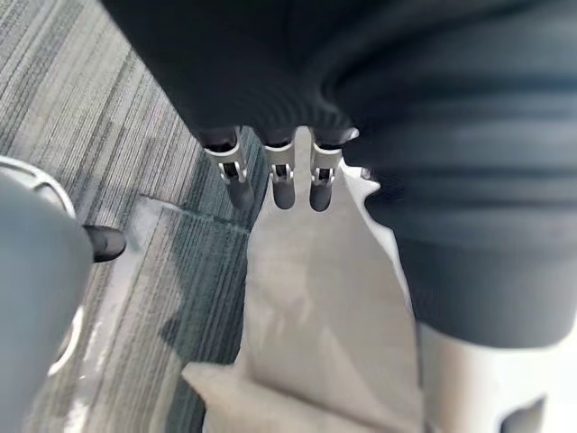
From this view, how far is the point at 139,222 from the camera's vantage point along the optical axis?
521mm

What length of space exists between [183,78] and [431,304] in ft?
0.300

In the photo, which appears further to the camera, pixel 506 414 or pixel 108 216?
pixel 108 216

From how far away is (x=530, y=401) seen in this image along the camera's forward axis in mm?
74

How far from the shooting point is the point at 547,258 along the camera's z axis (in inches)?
2.28

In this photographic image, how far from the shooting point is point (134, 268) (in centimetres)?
50.8

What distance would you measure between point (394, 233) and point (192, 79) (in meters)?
0.068

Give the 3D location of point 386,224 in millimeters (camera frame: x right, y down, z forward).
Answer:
(25, 0, 75)

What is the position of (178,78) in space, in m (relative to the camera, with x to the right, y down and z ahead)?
(-0.031, -0.039, 0.073)

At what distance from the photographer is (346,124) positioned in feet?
0.292

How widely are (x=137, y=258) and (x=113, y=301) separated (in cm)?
8.3

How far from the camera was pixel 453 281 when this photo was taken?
6.9 cm

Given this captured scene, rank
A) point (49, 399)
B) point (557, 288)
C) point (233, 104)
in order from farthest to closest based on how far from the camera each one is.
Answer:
point (49, 399) → point (233, 104) → point (557, 288)

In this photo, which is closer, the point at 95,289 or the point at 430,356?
the point at 430,356

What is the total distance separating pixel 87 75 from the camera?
0.524 meters

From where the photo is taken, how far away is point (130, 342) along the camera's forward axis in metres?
0.490

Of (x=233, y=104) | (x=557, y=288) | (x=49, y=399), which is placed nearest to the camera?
(x=557, y=288)

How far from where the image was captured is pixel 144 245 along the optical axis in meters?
0.519

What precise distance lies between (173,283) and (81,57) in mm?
472

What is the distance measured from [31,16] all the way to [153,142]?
313 millimetres

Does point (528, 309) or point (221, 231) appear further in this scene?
point (221, 231)

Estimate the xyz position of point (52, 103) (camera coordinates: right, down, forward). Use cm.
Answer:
(-44.2, -22.1, 49.4)

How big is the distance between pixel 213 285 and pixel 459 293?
1.787 ft
